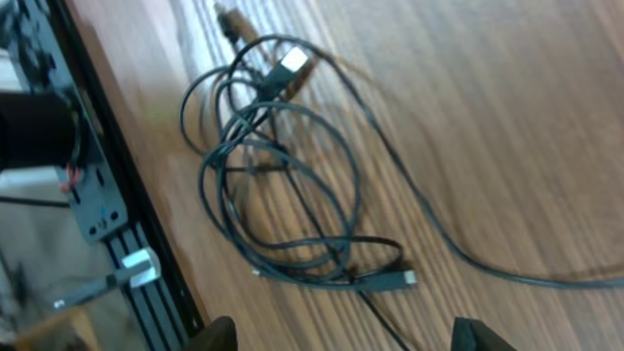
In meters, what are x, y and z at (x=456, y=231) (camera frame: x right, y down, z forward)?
(0.088, 0.034, 0.257)

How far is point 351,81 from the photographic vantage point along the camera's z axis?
0.921 ft

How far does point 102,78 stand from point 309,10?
219 millimetres

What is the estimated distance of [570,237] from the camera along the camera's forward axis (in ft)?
0.738

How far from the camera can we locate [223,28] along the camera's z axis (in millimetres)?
320

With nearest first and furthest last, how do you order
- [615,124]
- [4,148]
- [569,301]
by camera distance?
[615,124] → [569,301] → [4,148]

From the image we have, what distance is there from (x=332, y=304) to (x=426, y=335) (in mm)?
69

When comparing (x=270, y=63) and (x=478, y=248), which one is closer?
(x=478, y=248)

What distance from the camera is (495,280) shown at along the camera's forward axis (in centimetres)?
24.8

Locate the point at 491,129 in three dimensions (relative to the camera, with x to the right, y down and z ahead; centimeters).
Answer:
(10.2, -2.6, 24.0)

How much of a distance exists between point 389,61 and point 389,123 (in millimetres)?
38

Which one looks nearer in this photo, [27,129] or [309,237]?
[309,237]

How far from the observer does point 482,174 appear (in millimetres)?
245

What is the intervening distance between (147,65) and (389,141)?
223mm

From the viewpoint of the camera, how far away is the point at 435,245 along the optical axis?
10.43 inches

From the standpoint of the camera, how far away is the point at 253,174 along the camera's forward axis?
1.083 ft

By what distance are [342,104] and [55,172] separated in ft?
0.871

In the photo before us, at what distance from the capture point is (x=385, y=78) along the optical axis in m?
0.269

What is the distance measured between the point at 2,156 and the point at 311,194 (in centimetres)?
22.1

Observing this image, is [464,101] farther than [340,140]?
No

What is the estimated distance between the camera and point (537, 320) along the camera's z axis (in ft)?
0.782

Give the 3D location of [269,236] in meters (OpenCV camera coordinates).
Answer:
(-0.031, 0.045, 0.330)

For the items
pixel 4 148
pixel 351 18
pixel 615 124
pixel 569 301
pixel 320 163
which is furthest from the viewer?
pixel 4 148
